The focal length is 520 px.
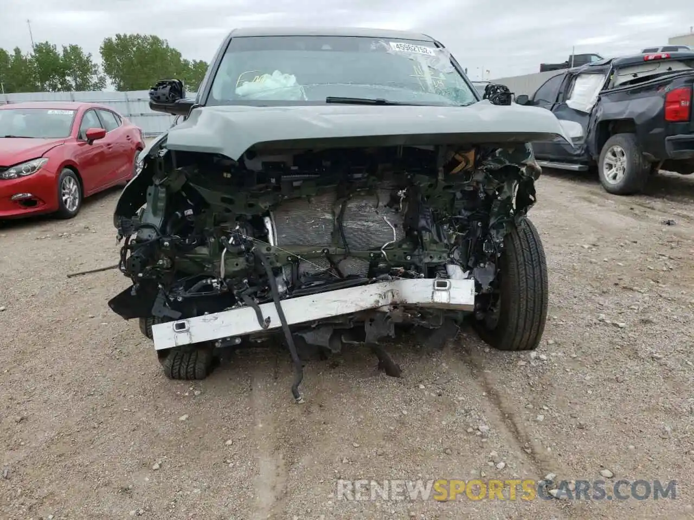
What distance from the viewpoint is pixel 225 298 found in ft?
8.79

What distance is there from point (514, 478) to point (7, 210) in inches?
248

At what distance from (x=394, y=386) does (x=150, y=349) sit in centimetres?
161

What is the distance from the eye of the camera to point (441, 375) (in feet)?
9.78

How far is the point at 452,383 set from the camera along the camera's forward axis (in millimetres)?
2896

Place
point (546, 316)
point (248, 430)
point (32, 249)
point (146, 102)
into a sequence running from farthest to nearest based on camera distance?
point (146, 102) → point (32, 249) → point (546, 316) → point (248, 430)

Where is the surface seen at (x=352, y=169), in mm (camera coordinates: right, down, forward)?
(29, -459, 2633)

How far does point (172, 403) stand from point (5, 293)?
2536mm

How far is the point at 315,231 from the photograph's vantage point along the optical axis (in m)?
2.66

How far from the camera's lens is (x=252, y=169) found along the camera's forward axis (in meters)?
2.51

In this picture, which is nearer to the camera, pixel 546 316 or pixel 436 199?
pixel 436 199

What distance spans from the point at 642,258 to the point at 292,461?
152 inches

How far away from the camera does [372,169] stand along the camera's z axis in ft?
8.70

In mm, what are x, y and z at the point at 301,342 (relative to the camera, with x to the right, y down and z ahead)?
(-239, 431, 2717)

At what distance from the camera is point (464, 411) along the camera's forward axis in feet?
8.68

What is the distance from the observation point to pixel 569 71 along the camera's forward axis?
26.9 ft

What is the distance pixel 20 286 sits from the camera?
14.8ft

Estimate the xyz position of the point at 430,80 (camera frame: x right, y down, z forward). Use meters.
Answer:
(0.56, -1.20, 3.50)

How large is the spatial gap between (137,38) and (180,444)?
76.6m

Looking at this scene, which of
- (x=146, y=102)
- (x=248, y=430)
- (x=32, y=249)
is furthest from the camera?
(x=146, y=102)

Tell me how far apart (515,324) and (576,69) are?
6.66 metres

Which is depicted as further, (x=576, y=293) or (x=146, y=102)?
(x=146, y=102)
